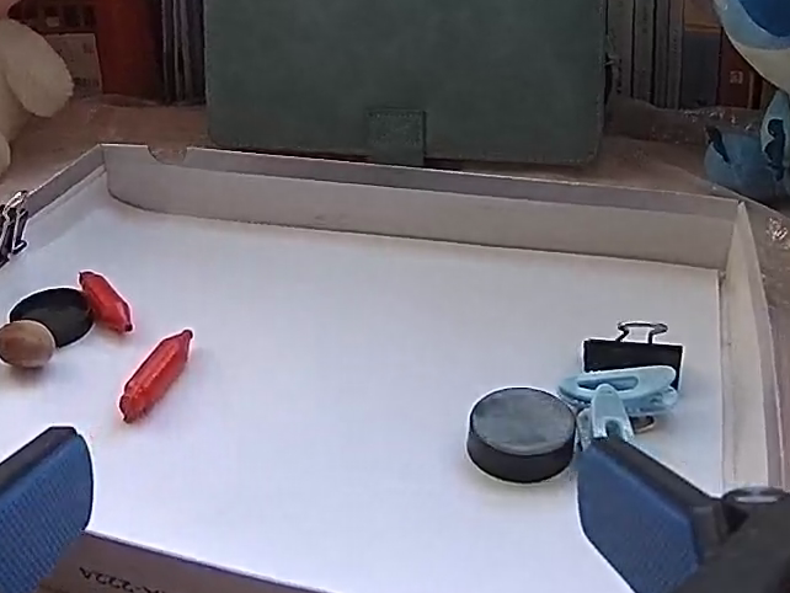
Quick check: width of the black puck near (522,428)? Use centimeters. Tell me briefly.
Answer:
About 3.2cm across.
So which is further, the black puck near (522,428) or the black disc near (63,311)? Tell me briefly.
Answer:
The black disc is the farther one.
